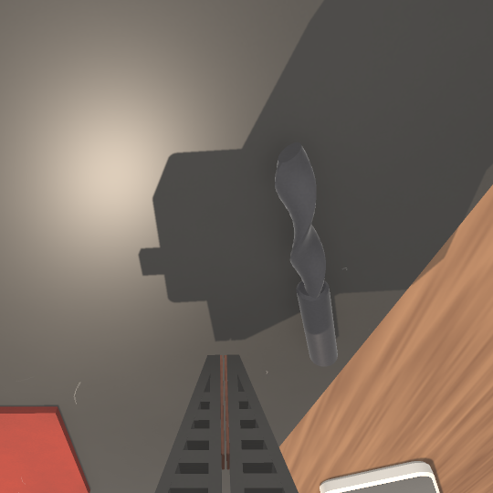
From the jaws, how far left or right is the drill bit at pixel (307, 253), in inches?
right by 0.9 in
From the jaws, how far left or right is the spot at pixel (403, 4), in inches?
right by 1.4 in
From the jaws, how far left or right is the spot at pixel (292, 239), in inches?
right by 0.8 in
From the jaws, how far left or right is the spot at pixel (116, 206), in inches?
left by 1.3 in
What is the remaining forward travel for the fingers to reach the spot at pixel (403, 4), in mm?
10 mm
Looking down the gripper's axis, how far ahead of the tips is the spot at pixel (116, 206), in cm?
0.8 cm
